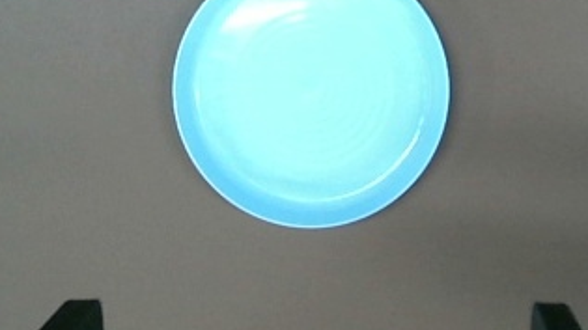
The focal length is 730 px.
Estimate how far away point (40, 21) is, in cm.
50.7
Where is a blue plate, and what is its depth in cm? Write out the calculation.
Pixel: (310, 90)
Endpoints: (172, 90), (450, 90)
Size in the image = 450 − 172 = 278 px
Real size ≈ 18.7 cm
Distance from the camera = focal length × real size ÷ size in the image = 730 × 18.7 ÷ 278 = 49.1 cm
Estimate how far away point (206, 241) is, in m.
0.507
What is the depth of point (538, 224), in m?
0.502
